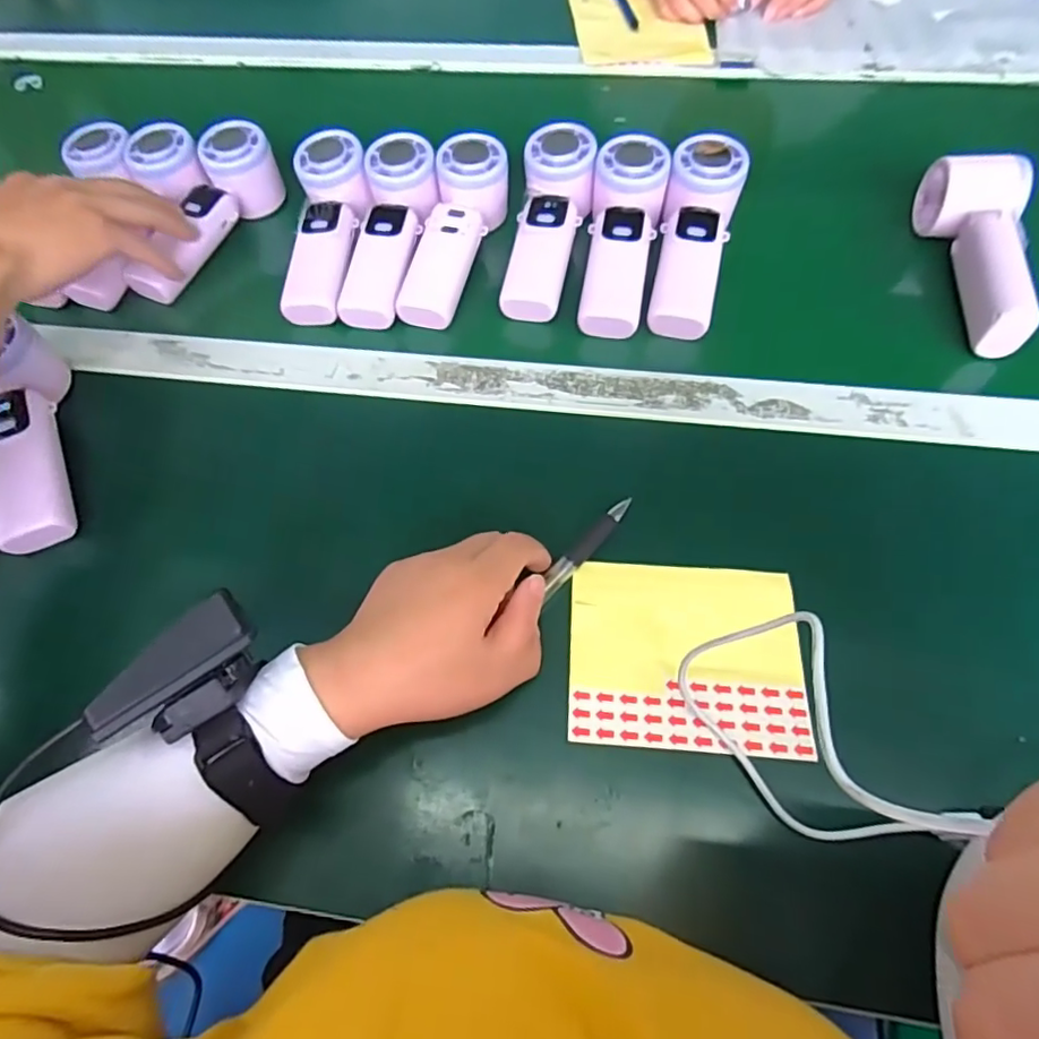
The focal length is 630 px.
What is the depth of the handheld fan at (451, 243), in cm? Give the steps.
Edge pixels: (484, 133), (431, 330)
Actual span ≈ 15.9 cm
Span in the image = sqrt((484 - 431)^2 + (330 - 133)^2) = 204 px
Distance from the camera = focal length * actual span / span in the image = 630 * 15.9 / 204 = 49.1 cm
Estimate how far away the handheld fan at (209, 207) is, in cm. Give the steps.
Edge pixels: (158, 124), (158, 303)
Actual span ≈ 14.3 cm
Span in the image = 303 - 124 = 179 px
Distance from the camera = focal length * actual span / span in the image = 630 * 14.3 / 179 = 50.3 cm
